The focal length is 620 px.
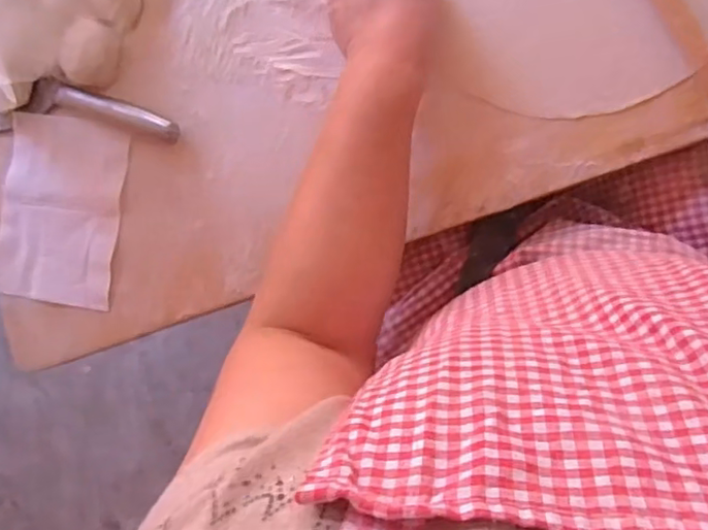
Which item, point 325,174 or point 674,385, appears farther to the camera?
point 325,174

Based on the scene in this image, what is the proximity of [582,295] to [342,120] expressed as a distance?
0.173m

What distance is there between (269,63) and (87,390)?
801mm

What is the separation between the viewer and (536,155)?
1.445 feet

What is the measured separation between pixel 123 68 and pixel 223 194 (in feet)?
0.425

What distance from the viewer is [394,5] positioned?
15.21 inches

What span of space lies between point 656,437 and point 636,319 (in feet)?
0.245

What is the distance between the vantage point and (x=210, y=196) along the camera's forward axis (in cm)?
49.3

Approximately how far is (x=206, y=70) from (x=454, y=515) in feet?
1.326

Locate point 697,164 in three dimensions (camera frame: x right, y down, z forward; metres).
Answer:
(0.248, -0.074, 0.432)

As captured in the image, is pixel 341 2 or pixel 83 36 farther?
pixel 83 36

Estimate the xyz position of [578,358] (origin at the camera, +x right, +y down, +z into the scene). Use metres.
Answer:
(0.093, 0.037, 0.255)

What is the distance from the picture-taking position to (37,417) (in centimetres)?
106.4

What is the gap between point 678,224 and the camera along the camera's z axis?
0.441m

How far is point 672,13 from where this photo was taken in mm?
406

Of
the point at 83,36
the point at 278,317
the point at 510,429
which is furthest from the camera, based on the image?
the point at 83,36

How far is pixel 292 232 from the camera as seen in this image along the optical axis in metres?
0.367

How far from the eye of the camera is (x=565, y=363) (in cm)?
25.2

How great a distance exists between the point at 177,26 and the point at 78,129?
114mm

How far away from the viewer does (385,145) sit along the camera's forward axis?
1.238 feet

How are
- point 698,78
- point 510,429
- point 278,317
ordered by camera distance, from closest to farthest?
point 510,429
point 278,317
point 698,78

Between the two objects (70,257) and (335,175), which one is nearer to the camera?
(335,175)

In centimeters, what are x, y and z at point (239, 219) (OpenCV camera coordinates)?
(-8.7, -3.8, 48.9)
